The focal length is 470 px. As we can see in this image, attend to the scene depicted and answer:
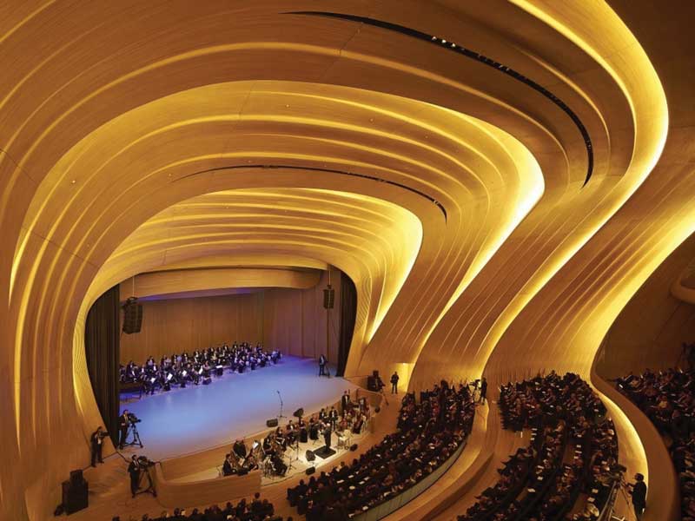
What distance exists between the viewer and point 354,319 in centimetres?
2236

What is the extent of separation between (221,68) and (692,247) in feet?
45.3

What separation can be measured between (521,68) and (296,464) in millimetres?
10447

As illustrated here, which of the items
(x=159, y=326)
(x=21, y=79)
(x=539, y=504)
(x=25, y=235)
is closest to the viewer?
(x=21, y=79)

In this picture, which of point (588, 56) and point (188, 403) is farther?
point (188, 403)

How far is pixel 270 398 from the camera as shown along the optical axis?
17062 millimetres

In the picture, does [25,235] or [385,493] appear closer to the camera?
[25,235]

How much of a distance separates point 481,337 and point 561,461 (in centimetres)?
790

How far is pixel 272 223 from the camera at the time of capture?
15.2 meters

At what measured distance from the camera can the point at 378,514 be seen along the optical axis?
890 cm

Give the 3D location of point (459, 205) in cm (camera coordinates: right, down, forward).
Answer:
(302, -149, 1279)

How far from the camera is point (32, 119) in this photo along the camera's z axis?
151 inches

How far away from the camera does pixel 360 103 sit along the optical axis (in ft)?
24.2

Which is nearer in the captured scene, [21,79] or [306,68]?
[21,79]

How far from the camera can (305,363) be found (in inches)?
950

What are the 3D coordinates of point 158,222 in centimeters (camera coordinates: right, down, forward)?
(-478, -96, 1194)

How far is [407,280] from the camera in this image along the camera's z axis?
16.8 meters

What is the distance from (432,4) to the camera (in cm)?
418

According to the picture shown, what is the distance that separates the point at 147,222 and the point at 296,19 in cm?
885

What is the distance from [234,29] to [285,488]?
978 centimetres

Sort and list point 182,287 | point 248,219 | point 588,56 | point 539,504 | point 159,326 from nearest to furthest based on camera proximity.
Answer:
point 588,56 → point 539,504 → point 248,219 → point 182,287 → point 159,326

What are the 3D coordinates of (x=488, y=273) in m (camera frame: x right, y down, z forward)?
(4.35, 0.39, 14.55)

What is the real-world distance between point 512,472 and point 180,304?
59.8 feet
